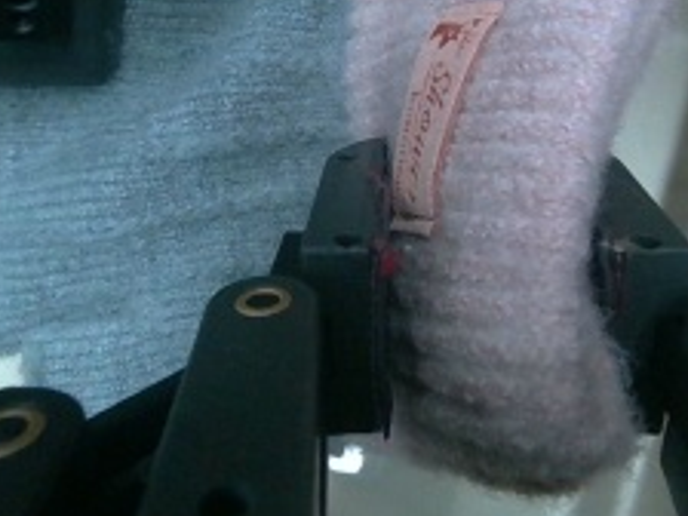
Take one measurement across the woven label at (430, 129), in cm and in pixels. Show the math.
True span ≈ 3.4 cm
Edge pixels: (400, 227), (469, 4)
Apparent span = √((469 - 400)² + (227 - 4)²) = 233 px
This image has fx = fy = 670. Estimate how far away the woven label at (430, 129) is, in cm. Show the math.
Distance from the camera = focal length × true span / apparent span = 670 × 3.4 / 233 = 9.8 cm
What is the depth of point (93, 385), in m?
0.10
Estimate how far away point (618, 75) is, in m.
0.09
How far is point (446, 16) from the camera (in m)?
0.10
